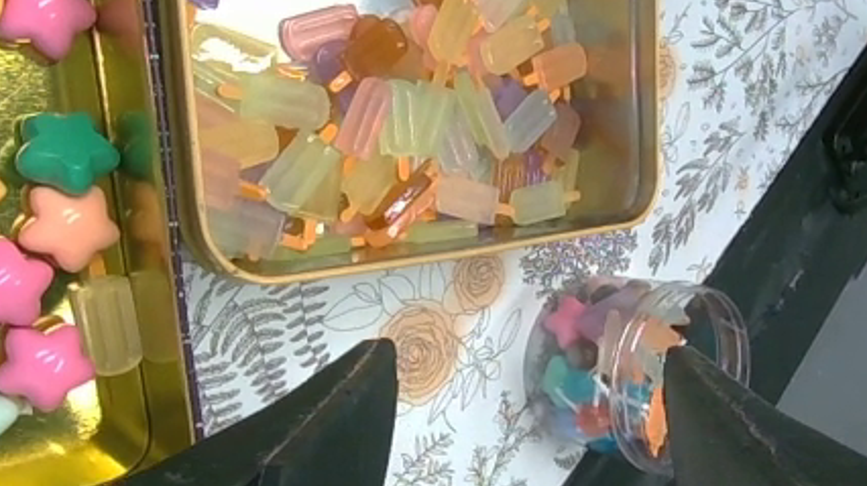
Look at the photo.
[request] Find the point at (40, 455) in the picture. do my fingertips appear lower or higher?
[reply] higher
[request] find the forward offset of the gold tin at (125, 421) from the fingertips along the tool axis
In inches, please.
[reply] approximately 1.3 in
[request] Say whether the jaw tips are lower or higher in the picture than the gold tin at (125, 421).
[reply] higher
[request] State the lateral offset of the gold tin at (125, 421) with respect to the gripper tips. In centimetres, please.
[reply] left: 12.2 cm
